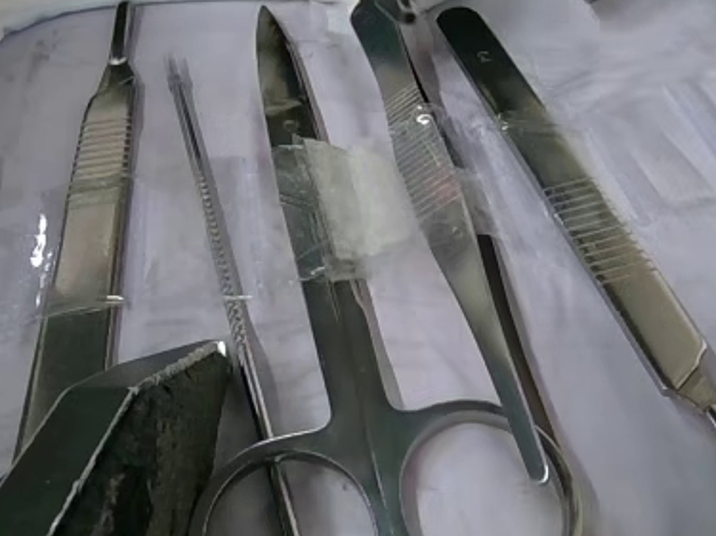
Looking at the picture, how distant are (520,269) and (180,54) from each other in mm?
91

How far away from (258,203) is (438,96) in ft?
0.13

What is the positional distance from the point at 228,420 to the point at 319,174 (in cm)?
4.7

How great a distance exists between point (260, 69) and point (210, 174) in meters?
0.03

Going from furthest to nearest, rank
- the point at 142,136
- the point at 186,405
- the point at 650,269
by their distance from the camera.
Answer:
the point at 142,136 → the point at 650,269 → the point at 186,405

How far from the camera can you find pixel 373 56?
5.95 inches

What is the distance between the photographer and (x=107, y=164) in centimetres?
13.6

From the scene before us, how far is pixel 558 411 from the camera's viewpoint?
3.86 inches

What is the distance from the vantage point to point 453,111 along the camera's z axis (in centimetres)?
14.0

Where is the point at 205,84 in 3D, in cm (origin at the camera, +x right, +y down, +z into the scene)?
(-3.0, -3.6, 15.4)

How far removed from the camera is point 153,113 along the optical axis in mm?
149

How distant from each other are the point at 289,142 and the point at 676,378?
7.7cm

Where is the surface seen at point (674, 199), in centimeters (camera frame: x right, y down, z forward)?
(5.1, -1.1, 11.9)

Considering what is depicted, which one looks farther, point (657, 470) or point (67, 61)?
point (67, 61)

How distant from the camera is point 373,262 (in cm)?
11.8

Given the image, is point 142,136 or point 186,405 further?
point 142,136

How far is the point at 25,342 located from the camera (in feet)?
0.36

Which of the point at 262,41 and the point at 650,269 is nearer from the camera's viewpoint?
the point at 650,269

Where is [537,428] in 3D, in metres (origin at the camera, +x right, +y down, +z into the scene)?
(0.024, 0.021, 0.097)

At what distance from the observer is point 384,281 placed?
0.12 m

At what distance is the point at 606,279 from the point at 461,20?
0.07 metres

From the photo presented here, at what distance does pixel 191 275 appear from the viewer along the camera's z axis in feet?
0.39

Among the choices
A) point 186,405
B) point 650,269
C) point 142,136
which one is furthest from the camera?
point 142,136
